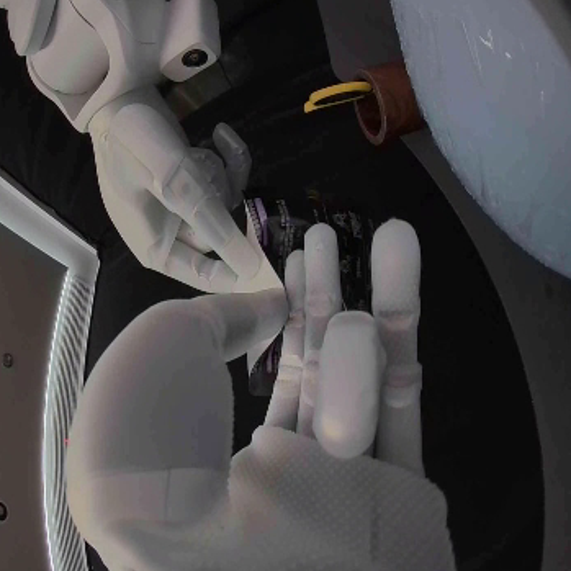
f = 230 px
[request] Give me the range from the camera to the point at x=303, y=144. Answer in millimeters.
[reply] 845 mm
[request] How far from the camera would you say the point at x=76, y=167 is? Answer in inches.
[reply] 32.5 in
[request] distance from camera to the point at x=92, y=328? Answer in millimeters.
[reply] 1022 mm
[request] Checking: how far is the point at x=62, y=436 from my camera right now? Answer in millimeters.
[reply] 663 mm
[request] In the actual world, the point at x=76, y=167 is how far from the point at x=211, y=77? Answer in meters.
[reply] 0.835 m
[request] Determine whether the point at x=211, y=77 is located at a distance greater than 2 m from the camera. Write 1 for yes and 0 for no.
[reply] 0
